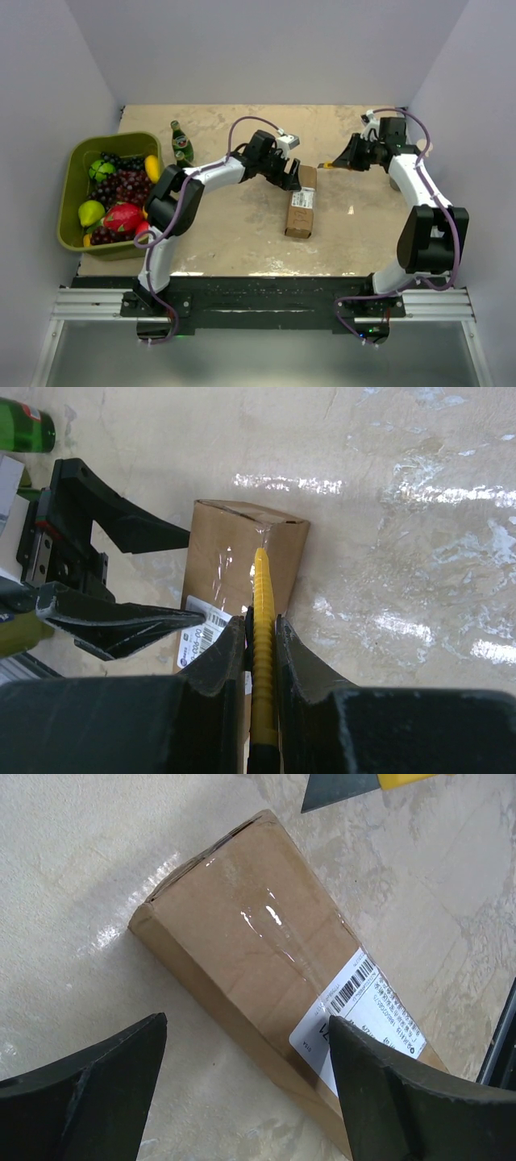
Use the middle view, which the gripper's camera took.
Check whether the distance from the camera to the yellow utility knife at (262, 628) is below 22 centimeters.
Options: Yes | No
Yes

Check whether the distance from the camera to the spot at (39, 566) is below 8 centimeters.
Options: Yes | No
No

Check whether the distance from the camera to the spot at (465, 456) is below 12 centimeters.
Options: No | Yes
No

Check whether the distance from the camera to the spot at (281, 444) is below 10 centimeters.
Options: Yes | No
No

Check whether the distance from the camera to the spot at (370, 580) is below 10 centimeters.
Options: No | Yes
No

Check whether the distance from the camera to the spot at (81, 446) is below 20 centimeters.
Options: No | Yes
No

